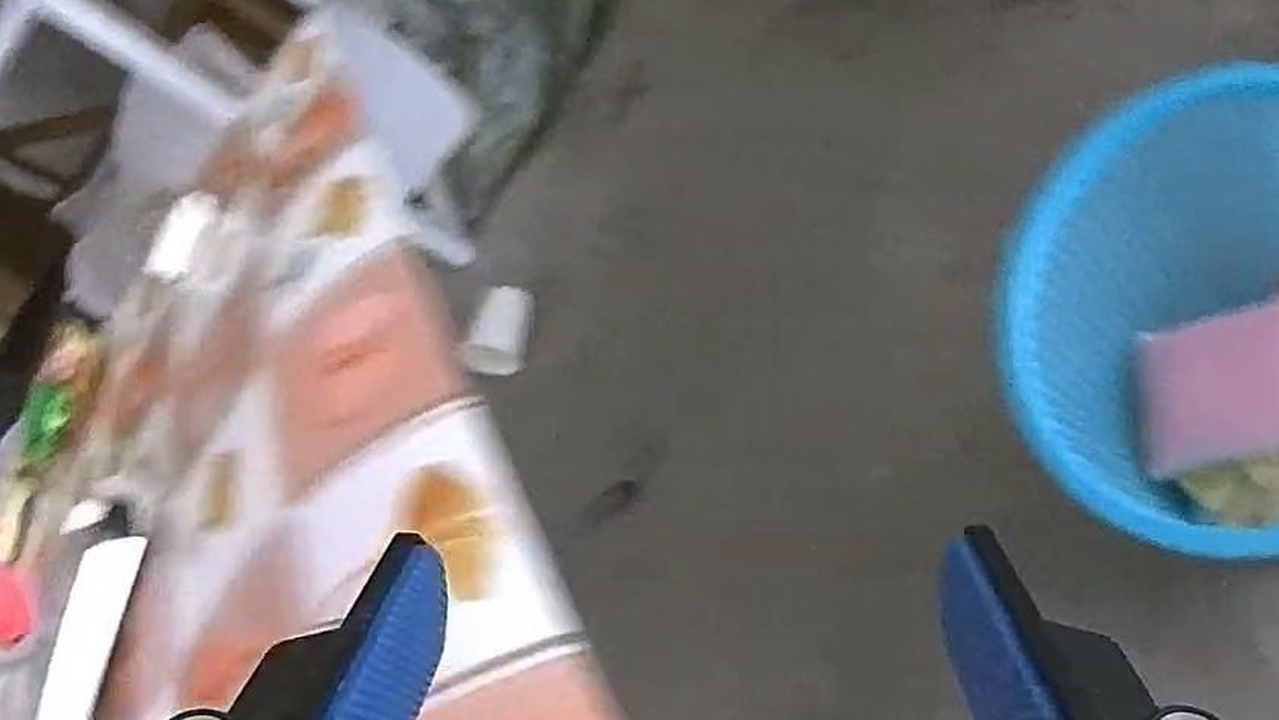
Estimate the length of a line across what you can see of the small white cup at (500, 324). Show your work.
Actual span ≈ 11.1 cm
Edges: (486, 376), (512, 286)
Span in the image = √((512 - 486)² + (376 - 286)²) = 94 px
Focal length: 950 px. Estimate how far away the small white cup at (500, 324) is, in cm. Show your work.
Depth = focal length · actual span / span in the image = 950 · 11.1 / 94 = 112.2 cm
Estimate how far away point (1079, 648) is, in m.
0.087
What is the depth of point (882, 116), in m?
0.868
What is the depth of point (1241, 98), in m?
0.396
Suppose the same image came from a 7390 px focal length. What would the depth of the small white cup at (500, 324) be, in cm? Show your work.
Depth = focal length · actual span / span in the image = 7390 · 11.1 / 94 = 872.6 cm
